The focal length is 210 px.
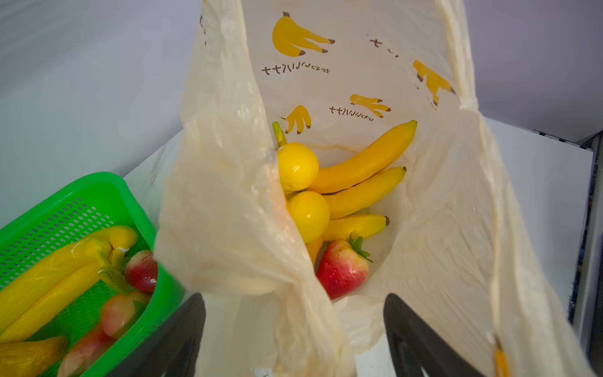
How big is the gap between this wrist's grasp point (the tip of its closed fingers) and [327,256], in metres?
0.185

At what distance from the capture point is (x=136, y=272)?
27.9 cm

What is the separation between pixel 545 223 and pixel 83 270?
682mm

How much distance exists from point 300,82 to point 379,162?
0.427 ft

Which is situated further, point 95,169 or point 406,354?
point 95,169

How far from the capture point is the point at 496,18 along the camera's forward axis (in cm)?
36.9

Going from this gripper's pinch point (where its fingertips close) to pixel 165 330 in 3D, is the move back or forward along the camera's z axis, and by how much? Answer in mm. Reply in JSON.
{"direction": "back", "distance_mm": 23}

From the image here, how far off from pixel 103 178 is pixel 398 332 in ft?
1.389

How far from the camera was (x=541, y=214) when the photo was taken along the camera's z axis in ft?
1.042

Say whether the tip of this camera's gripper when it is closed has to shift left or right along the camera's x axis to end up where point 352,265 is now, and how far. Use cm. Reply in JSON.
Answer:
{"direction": "right", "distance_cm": 6.9}

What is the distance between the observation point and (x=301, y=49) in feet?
0.673

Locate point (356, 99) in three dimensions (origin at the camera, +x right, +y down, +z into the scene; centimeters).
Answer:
(6.9, -9.2, 24.2)

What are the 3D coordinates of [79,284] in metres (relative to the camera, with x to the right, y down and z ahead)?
(-0.321, 0.137, 0.313)

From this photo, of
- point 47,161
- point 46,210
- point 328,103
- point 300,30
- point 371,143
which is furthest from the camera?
point 47,161

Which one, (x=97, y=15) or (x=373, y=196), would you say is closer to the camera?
(x=373, y=196)

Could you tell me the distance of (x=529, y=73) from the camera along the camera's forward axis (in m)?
0.390

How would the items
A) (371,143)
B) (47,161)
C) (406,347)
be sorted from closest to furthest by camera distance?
(406,347) < (371,143) < (47,161)

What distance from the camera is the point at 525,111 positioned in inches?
16.88

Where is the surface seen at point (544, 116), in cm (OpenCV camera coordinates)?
(49.0, -12.8, 41.6)

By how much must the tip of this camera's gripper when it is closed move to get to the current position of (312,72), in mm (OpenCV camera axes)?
(18, -165, 133)

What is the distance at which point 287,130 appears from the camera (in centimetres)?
30.1

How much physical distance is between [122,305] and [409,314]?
32.4 centimetres

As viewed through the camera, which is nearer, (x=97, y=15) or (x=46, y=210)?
(x=46, y=210)

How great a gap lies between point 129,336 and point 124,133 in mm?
379

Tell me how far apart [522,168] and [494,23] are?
9.61 inches

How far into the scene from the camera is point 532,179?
13.64 inches

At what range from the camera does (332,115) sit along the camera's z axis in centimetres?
27.1
